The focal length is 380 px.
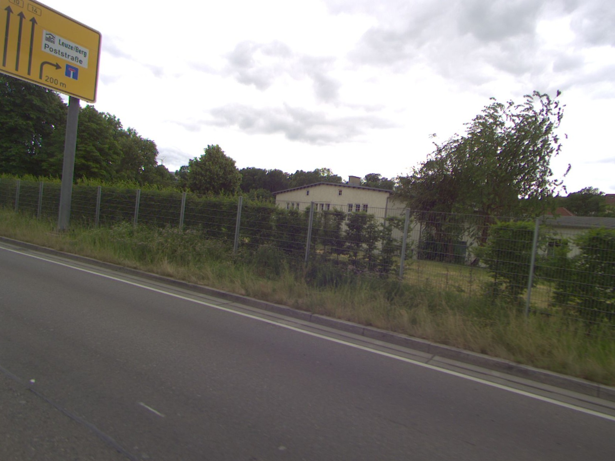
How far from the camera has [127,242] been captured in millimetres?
11251

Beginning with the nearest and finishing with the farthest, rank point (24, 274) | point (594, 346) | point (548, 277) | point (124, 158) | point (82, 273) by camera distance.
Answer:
1. point (594, 346)
2. point (548, 277)
3. point (24, 274)
4. point (82, 273)
5. point (124, 158)

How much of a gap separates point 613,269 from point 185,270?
29.4ft

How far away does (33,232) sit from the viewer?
13.2 m

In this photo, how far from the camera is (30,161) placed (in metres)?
35.0

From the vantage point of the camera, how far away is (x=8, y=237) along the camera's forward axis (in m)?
13.4

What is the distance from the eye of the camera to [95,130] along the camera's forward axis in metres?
36.3

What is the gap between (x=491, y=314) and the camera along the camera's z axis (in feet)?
22.2

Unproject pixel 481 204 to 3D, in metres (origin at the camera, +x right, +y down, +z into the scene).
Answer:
(12.88, -1.81, 27.41)

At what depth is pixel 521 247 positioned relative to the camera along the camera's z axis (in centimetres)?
776

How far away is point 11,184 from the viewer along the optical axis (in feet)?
75.7

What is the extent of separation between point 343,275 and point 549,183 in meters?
21.6

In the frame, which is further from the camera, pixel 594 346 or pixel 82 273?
pixel 82 273

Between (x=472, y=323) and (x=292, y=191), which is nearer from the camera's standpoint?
(x=472, y=323)

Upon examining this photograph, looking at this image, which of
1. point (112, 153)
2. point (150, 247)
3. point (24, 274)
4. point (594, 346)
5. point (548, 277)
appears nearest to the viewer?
point (594, 346)

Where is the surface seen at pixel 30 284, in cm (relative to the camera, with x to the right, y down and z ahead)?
(-503, 95, 720)

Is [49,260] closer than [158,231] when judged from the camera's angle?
Yes

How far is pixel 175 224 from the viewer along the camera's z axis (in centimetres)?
1442

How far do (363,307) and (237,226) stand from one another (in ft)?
17.5

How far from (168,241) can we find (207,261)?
172cm

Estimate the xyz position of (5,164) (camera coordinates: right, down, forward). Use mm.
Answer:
(-25388, -5330, 33714)

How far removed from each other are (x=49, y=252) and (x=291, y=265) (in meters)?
7.45

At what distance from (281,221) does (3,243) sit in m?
9.20
